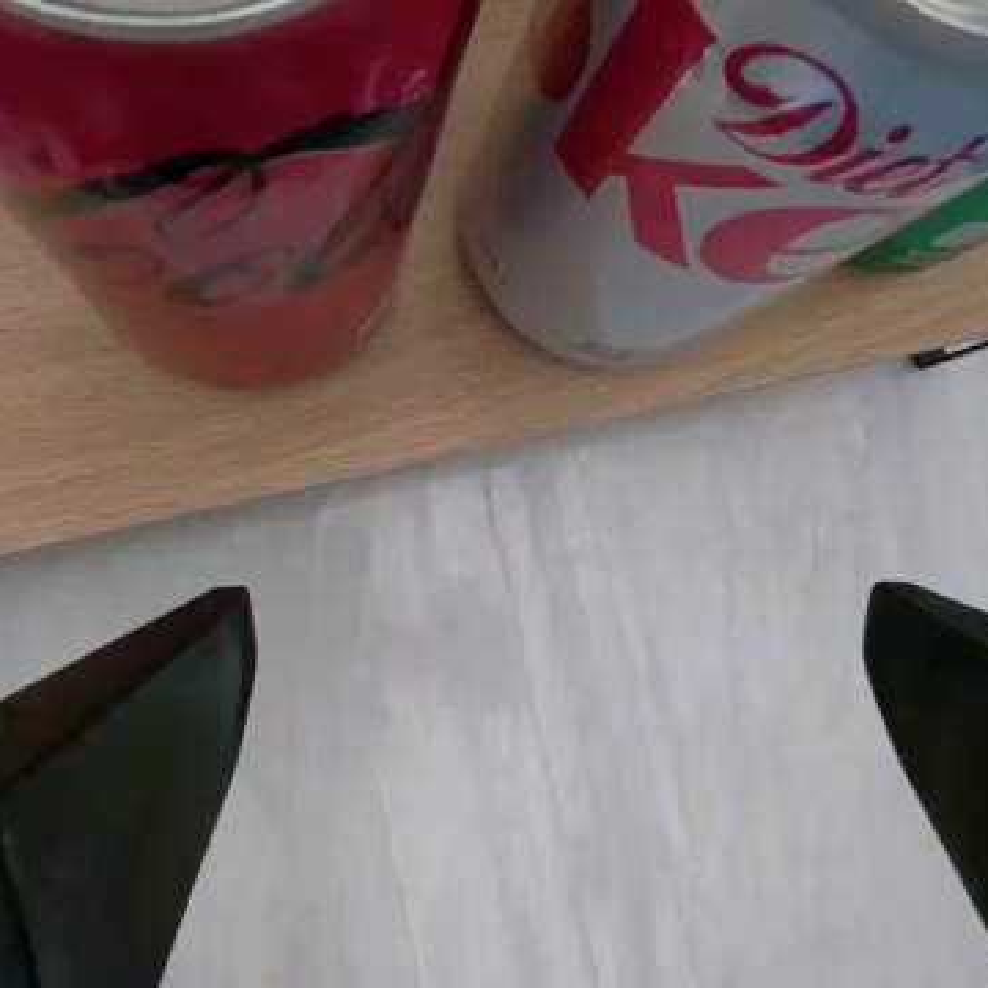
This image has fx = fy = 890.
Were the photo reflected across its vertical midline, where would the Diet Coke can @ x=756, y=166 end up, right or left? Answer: Left
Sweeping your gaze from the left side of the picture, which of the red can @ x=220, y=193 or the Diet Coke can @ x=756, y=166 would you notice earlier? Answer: The red can
